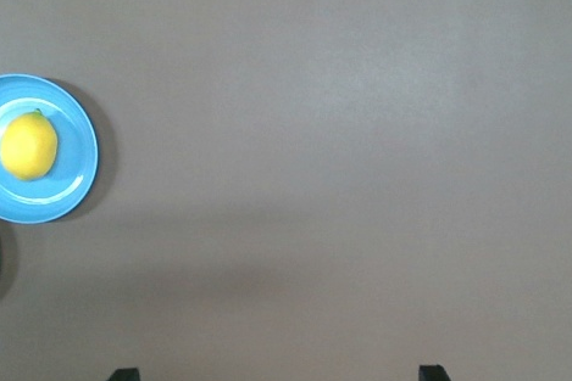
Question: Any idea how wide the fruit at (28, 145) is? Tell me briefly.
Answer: About 8.1 centimeters across.

